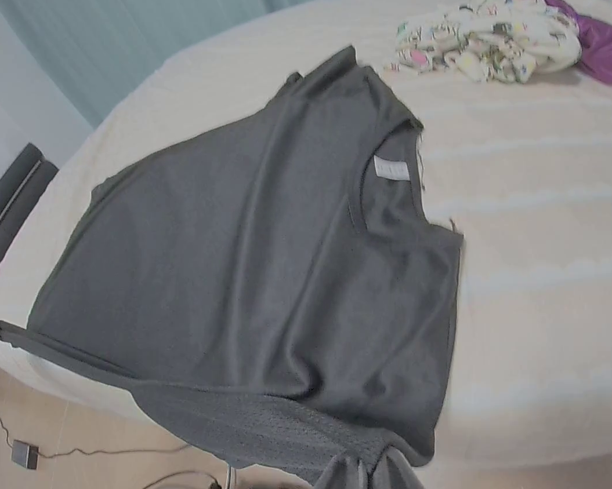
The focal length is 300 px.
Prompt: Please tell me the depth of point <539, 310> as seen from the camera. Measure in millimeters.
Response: 157 mm.

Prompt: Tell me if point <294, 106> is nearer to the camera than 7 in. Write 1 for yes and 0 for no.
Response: 0

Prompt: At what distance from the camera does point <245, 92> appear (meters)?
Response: 0.563 m.

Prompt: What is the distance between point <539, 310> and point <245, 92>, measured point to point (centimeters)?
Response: 59.0 cm.

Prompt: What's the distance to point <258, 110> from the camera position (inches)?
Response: 19.1 in.

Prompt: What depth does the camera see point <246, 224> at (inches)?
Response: 11.8 in.

